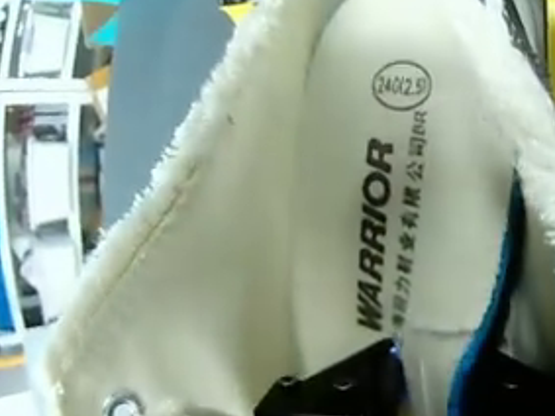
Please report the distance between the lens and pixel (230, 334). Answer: 9.9 cm
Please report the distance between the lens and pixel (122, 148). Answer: 36.2 cm
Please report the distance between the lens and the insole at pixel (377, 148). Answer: 9.5 cm
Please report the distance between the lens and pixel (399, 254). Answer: 9.6 cm
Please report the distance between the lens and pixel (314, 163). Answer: 10.5 cm
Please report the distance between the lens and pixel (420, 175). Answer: 8.9 cm
